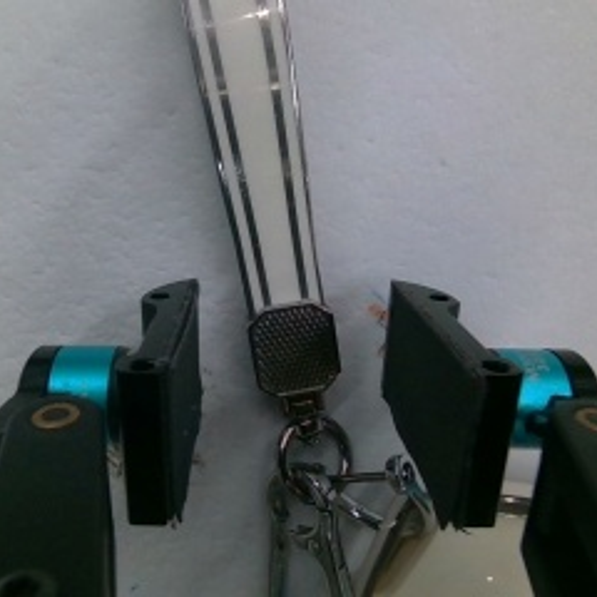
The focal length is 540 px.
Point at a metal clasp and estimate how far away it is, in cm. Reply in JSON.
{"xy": [292, 349], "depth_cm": 10.3}
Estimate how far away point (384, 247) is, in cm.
11.1
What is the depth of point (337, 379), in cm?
11.3
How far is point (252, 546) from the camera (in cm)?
11.6
